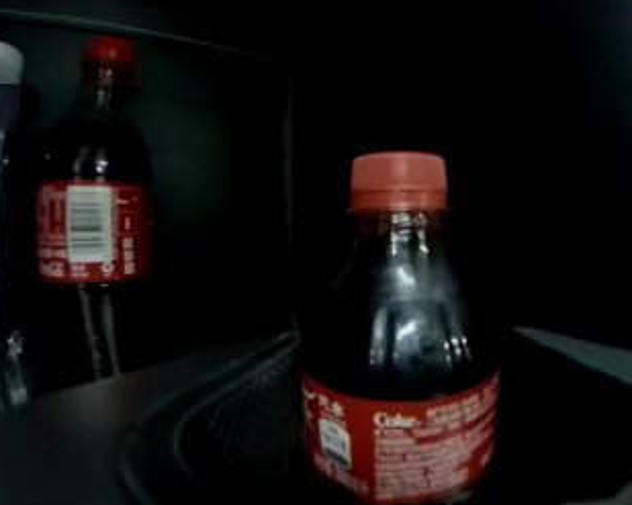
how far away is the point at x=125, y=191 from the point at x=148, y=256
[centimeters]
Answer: 3.8 centimeters.
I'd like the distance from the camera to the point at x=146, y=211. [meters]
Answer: 0.165 meters.
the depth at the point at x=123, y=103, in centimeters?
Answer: 16.3 centimeters.
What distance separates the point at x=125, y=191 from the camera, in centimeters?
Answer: 14.7 centimeters.
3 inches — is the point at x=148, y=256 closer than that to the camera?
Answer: No.
